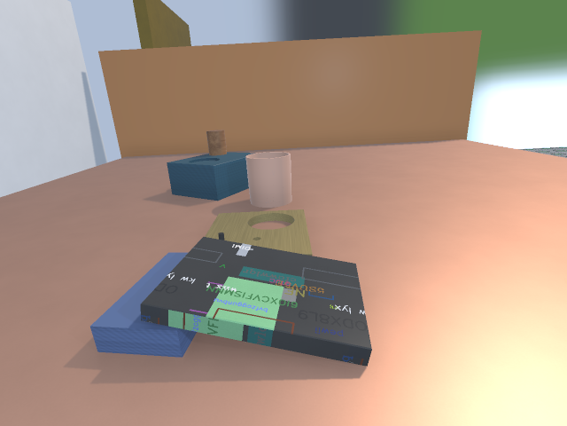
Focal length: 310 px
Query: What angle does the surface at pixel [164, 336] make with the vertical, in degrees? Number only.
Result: 0
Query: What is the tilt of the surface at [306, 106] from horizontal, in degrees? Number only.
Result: 90
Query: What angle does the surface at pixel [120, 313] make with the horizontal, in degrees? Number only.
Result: 0
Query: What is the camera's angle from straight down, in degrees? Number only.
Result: 71
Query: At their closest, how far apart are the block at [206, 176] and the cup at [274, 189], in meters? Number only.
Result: 0.043
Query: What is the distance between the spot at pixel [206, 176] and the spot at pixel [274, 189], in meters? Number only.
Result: 0.106
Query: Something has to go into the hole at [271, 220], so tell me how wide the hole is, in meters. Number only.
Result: 0.048
